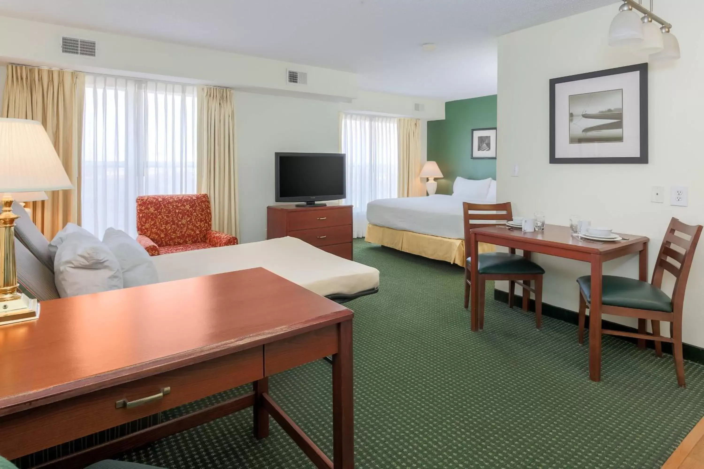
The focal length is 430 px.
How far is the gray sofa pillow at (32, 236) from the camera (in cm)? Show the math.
Edge pixels: (11, 207), (53, 266)
Physical span ≈ 34.3 cm
Apparent span = sqrt((53 - 11)^2 + (266 - 207)^2) = 72 px
Distance from the camera = focal length * physical span / apparent span = 430 * 34.3 / 72 = 204.8 cm
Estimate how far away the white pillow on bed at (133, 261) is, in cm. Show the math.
Edge pixels: (112, 227), (140, 285)
Physical span ≈ 34.5 cm
Apparent span = sqrt((140 - 112)^2 + (285 - 227)^2) = 64 px
Distance from the camera = focal length * physical span / apparent span = 430 * 34.5 / 64 = 231.8 cm
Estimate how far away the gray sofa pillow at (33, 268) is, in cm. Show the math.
Edge pixels: (15, 238), (58, 297)
Physical span ≈ 30.9 cm
Apparent span = sqrt((58 - 15)^2 + (297 - 238)^2) = 73 px
Distance from the camera = focal length * physical span / apparent span = 430 * 30.9 / 73 = 182.0 cm
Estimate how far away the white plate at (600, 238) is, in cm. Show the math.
Edge pixels: (579, 237), (622, 238)
Physical span ≈ 27.7 cm
Apparent span = sqrt((622 - 579)^2 + (238 - 237)^2) = 43 px
Distance from the camera = focal length * physical span / apparent span = 430 * 27.7 / 43 = 277.0 cm
